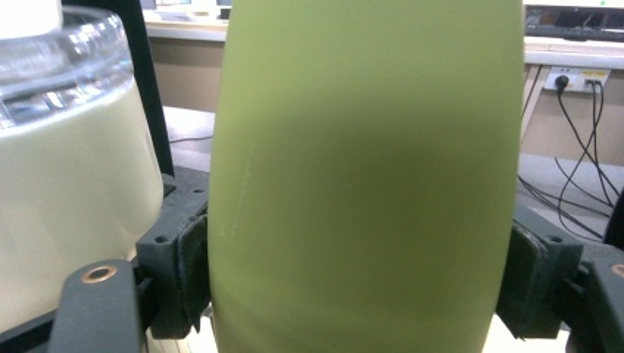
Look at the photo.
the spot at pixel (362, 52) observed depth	2.1 in.
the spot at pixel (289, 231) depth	2.4 in.
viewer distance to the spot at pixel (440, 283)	2.4 in.
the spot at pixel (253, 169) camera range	2.4 in.
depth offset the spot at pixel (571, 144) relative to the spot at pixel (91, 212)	43.1 in.
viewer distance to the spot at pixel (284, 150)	2.3 in.
